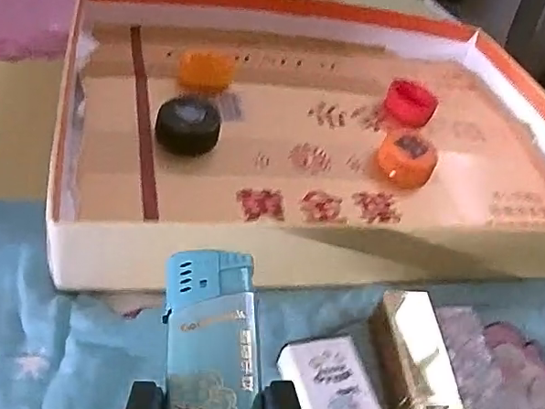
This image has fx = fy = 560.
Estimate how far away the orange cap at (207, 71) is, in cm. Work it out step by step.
Actual size ≈ 3.0 cm
Edges: (176, 68), (234, 75)
Apparent size = √((234 − 176)² + (75 − 68)²) = 58 px
Distance = focal length × actual size / apparent size = 560 × 3.0 / 58 = 29.0 cm
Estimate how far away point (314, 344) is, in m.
0.182
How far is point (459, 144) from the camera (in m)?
0.301
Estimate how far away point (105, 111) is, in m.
0.264
